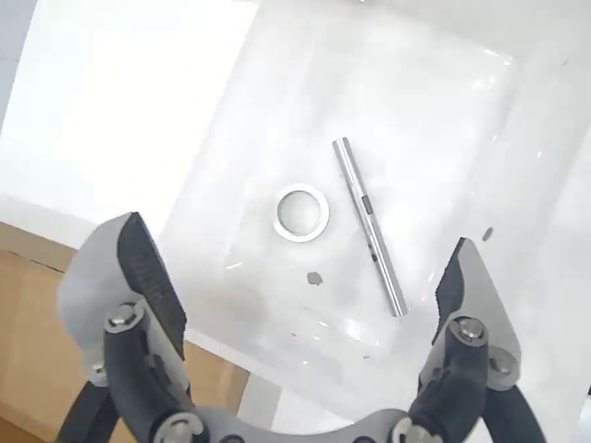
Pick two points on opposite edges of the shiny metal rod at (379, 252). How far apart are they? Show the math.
Physical span: about 15.3 cm
Opposite edges: (339, 138), (401, 315)
Apparent span = sqrt((401 - 339)^2 + (315 - 138)^2) = 188 px
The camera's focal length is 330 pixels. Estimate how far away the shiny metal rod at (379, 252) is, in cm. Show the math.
Distance from the camera = focal length * physical span / apparent span = 330 * 15.3 / 188 = 26.9 cm
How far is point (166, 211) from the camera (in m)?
0.298
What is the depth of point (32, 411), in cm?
31.9
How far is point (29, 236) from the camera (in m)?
0.292
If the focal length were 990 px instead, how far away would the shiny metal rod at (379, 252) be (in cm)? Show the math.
Distance from the camera = focal length * physical span / apparent span = 990 * 15.3 / 188 = 80.6 cm
